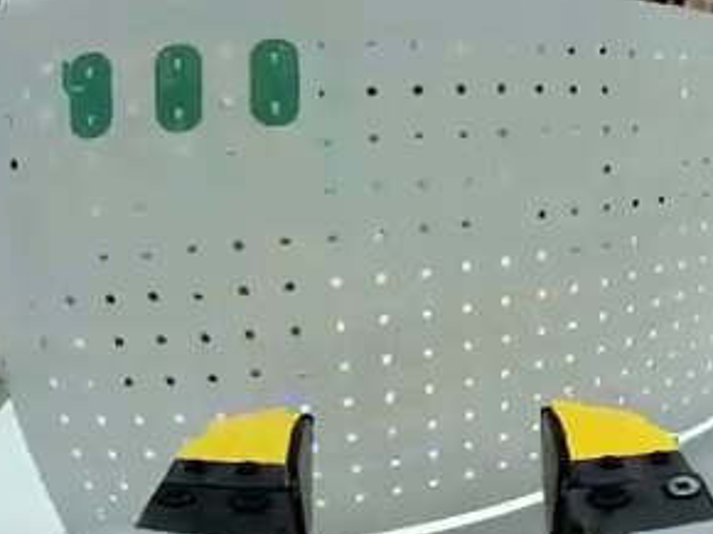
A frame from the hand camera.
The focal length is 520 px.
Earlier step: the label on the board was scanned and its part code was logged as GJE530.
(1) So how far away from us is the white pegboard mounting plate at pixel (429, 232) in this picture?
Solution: In camera coordinates, the white pegboard mounting plate at pixel (429, 232) has a depth of 293 mm.
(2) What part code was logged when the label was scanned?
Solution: GJE530
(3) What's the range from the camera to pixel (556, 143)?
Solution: Measured from the camera, pixel (556, 143) is 294 mm away.
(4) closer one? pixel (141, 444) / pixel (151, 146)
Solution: Looking at pixel (141, 444) and pixel (151, 146), what sits nearer the lens is pixel (151, 146).
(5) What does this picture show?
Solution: A pale grey board full of small holes, with three green rounded pieces near the top left and two black and yellow gripper fingers at the bottom.
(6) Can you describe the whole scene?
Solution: A light grey perforated board fills most of the view, and some of its holes look dark while others look bright white. Three green oblong pieces sit side by side near the upper left. Two gripper fingers with yellow pads and black bodies reach in from the bottom edge, with nothing held between them.
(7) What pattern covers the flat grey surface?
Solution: Rows of small round holes
